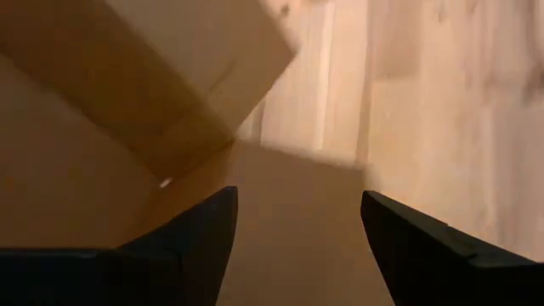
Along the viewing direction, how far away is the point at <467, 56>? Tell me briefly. The distance from the camera to the point at <467, 56> is 0.229 m.
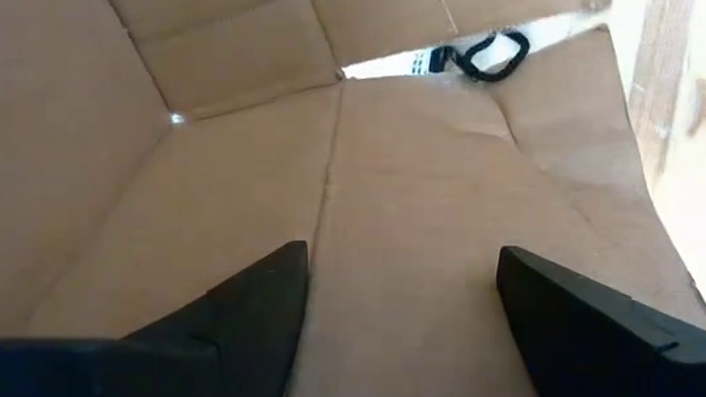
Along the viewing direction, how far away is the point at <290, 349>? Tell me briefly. The distance from the camera to the point at <290, 349> is 0.091 m.
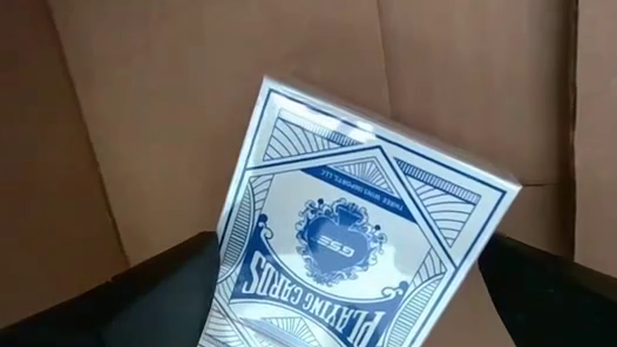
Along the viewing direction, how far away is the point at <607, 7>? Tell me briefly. The distance from the camera to the point at <607, 7> is 0.090 m.
